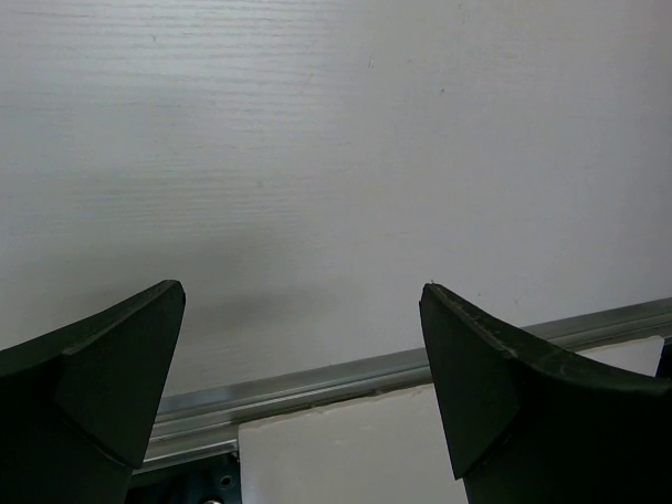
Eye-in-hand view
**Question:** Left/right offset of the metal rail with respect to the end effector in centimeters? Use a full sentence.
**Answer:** Measured left/right from the fingertips, the metal rail sits 7.4 cm to the left.

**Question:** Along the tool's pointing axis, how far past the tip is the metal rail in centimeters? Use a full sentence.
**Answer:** Moving straight along its axis, the tool tip reaches the level of the metal rail after 0.7 cm.

